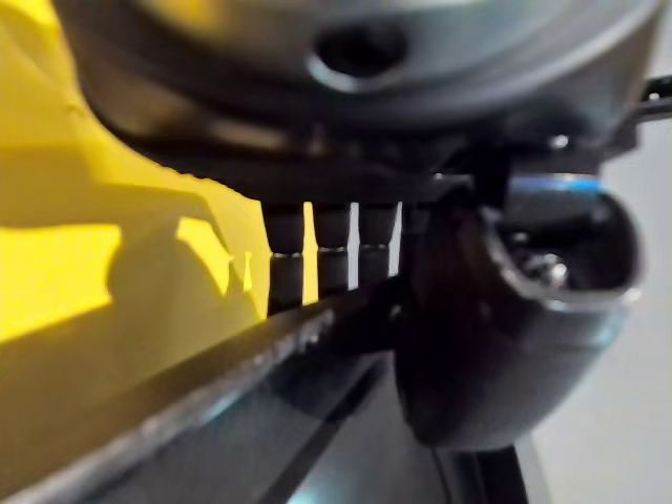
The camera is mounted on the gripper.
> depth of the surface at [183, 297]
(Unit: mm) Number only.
139
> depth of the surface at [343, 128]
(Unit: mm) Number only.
52
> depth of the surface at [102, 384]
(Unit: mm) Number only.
102
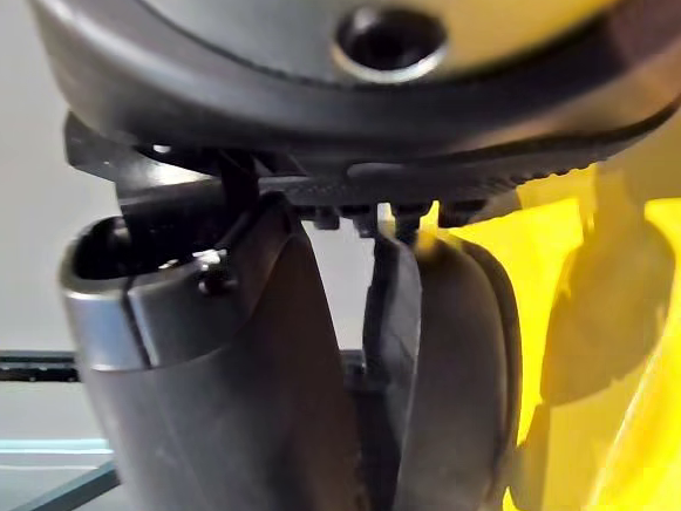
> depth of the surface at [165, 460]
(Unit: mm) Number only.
67
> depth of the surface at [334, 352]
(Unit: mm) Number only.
86
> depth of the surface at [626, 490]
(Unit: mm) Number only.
103
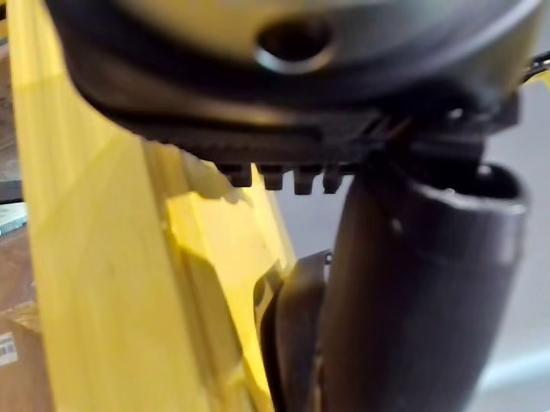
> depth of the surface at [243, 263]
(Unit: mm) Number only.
92
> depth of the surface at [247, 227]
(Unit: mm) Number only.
148
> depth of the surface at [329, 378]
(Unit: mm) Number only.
65
